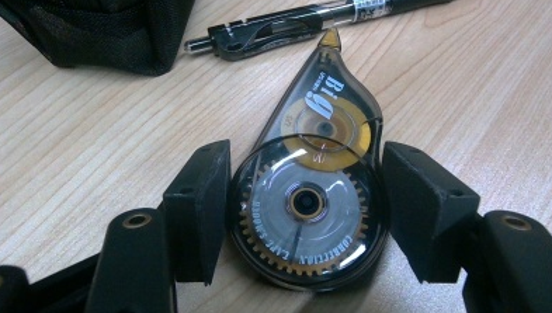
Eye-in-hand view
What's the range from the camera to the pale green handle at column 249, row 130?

not in this picture

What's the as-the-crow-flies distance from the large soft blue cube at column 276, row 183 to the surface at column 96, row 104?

not found

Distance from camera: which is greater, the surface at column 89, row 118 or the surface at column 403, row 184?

the surface at column 89, row 118

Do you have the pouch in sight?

yes

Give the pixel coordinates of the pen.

column 325, row 14

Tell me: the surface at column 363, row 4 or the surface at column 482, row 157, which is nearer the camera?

the surface at column 482, row 157

